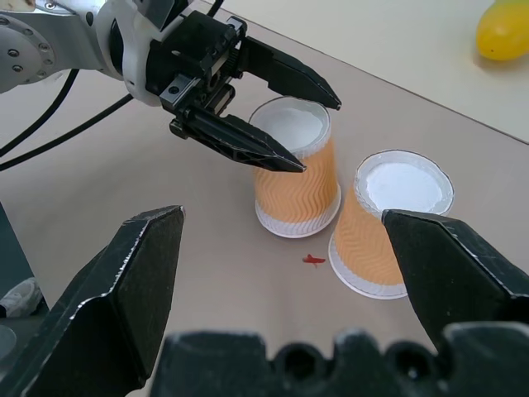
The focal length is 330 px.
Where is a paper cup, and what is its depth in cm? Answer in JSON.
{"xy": [296, 204], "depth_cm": 23.6}
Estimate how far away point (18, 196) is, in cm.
32.8
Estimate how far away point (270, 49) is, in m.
0.222
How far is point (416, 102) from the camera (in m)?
0.360
